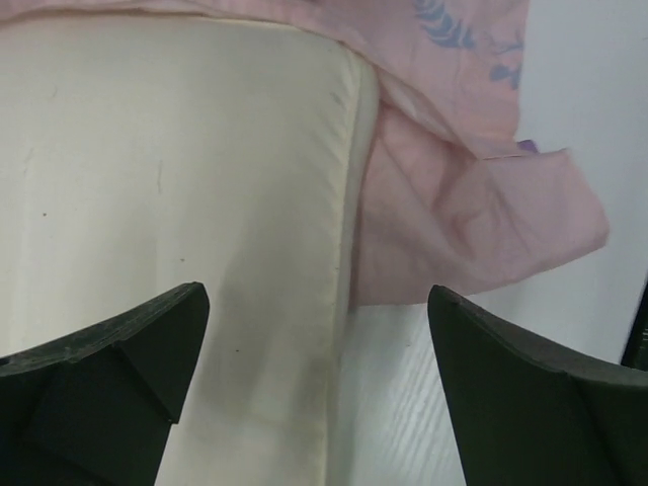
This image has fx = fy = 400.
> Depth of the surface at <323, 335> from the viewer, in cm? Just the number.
17.7
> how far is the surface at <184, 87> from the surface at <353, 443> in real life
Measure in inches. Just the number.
8.6
